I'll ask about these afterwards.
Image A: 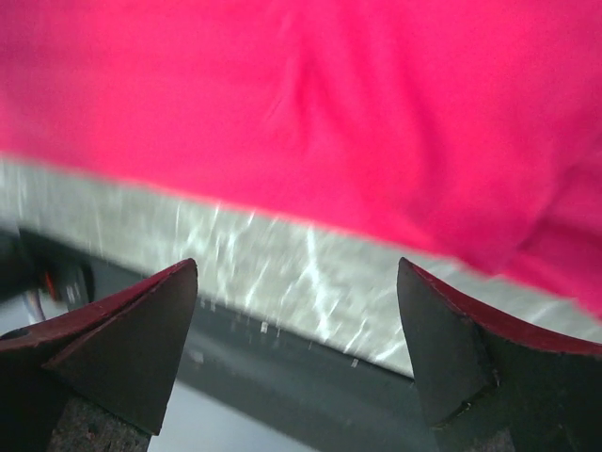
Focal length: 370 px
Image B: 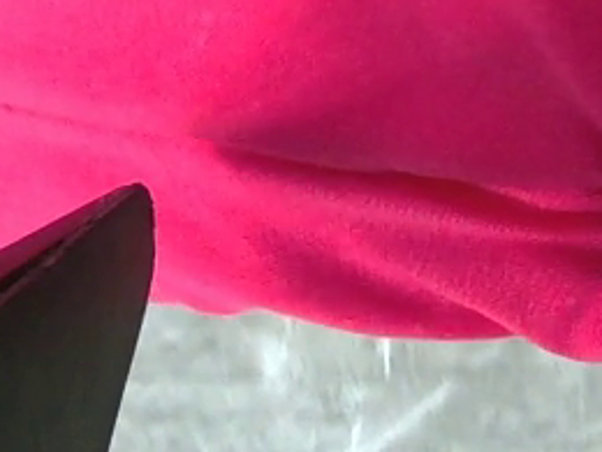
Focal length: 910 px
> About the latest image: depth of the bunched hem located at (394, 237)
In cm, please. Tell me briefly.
15.7 cm.
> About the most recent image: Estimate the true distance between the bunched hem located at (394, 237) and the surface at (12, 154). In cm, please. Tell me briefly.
approx 8.1 cm
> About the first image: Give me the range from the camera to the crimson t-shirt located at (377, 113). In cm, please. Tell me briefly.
20.2 cm or so.
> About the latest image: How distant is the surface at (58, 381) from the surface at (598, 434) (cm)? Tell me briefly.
That's roughly 11.3 cm.
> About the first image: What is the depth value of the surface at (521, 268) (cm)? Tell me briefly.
Its depth is about 19.9 cm.
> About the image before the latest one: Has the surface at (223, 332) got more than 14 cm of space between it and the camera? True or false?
True
